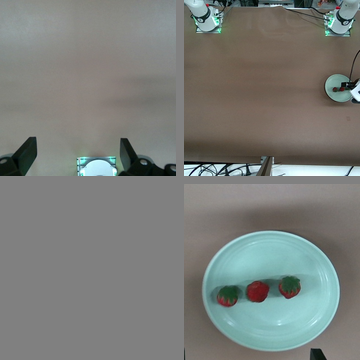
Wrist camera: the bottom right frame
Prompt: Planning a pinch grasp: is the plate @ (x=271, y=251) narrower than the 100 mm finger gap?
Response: no

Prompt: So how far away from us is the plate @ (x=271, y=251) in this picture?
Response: It's about 11.7 in away.

